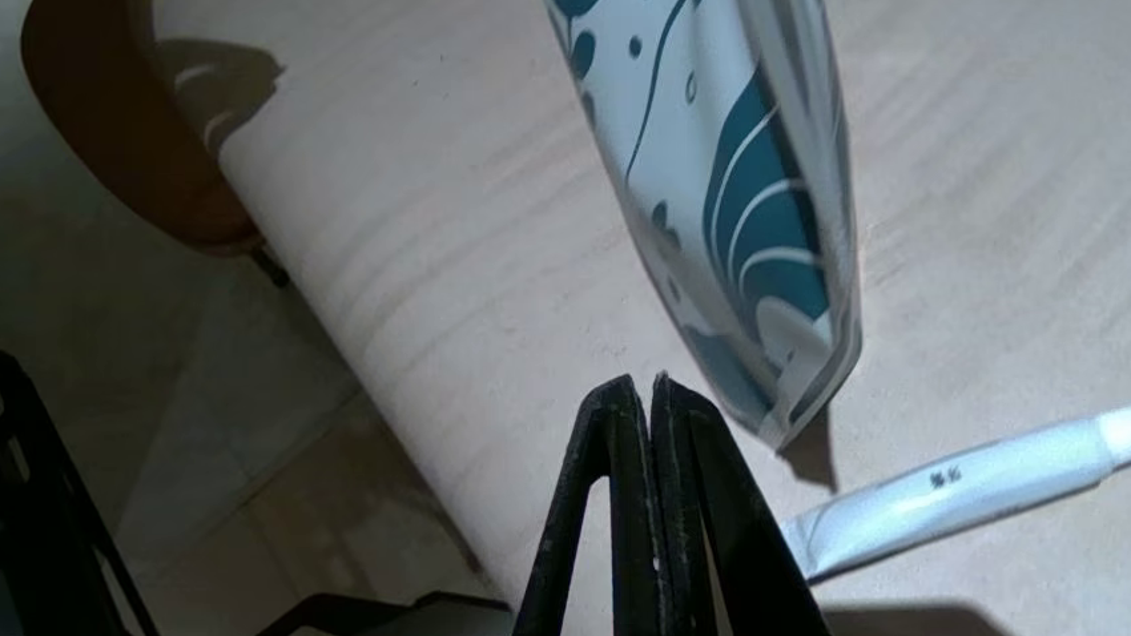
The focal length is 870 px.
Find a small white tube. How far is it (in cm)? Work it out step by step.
Location: (968, 484)
Edges: (970, 450), (994, 519)
Size in pixels = sqrt((994 - 970)^2 + (519 - 450)^2) = 73 px
Physical size: about 1.3 cm
Distance = focal length * physical size / size in pixels = 870 * 1.3 / 73 = 15.5 cm
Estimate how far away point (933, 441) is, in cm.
17.0
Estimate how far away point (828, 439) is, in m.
0.18
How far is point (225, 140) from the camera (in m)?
0.26
